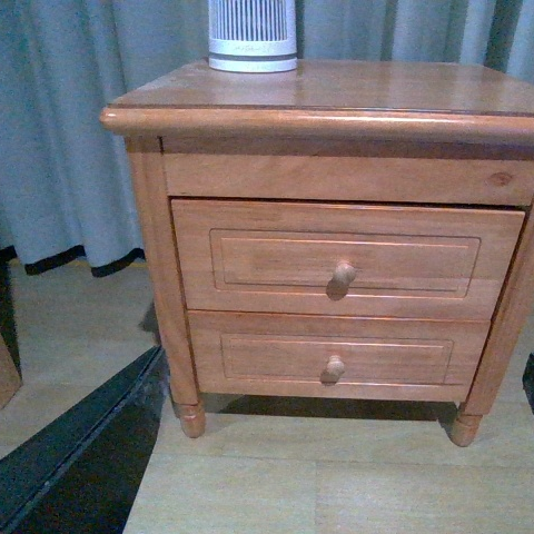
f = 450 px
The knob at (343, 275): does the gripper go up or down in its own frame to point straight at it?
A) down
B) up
A) down
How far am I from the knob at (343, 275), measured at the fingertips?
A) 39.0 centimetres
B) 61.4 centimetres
A) 39.0 centimetres
